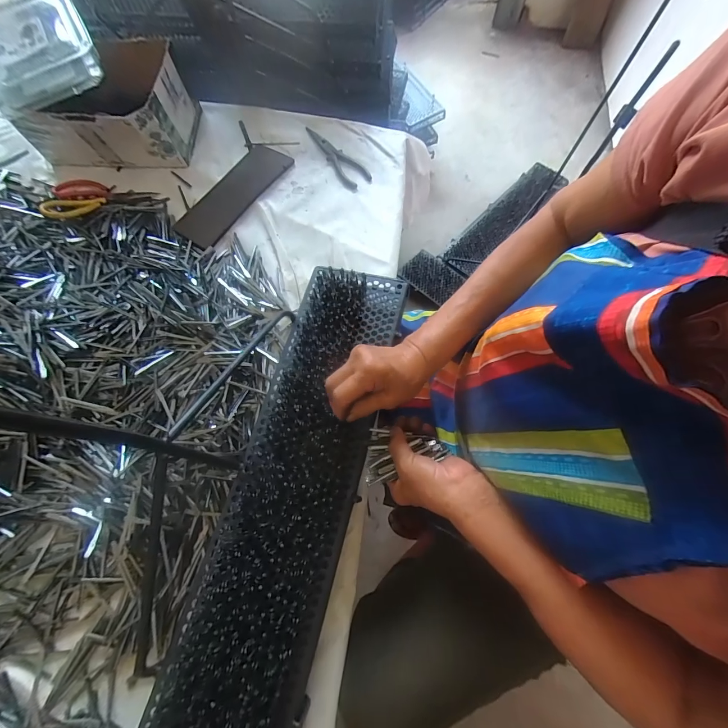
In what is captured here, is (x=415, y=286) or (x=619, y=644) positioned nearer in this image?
(x=619, y=644)

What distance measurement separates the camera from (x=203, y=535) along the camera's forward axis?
1.406 ft

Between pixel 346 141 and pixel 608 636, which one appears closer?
pixel 608 636

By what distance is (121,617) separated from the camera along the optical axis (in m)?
0.406

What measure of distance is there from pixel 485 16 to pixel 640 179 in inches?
91.86

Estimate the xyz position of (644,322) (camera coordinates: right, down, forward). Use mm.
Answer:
(118, -17, 142)

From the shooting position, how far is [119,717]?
1.226 feet

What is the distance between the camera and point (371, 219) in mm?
626

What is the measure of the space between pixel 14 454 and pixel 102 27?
85.5cm

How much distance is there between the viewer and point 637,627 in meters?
0.246

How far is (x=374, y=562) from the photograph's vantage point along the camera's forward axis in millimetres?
899

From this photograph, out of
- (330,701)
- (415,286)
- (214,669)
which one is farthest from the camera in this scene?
(415,286)

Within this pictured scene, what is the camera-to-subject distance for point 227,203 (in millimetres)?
643

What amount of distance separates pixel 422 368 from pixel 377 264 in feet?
0.930

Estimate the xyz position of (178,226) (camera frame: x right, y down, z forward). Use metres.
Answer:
(-0.338, -0.252, 0.617)

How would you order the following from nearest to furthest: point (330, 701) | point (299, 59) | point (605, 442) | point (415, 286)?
1. point (605, 442)
2. point (330, 701)
3. point (299, 59)
4. point (415, 286)

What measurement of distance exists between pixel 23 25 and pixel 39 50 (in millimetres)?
59

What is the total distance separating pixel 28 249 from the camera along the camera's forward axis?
0.576m

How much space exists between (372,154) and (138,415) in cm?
63.4

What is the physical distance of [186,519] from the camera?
432mm

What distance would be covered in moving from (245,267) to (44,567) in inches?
19.61

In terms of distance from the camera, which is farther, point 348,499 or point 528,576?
point 348,499

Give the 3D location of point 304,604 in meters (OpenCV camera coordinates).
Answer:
(-0.061, 0.246, 0.347)
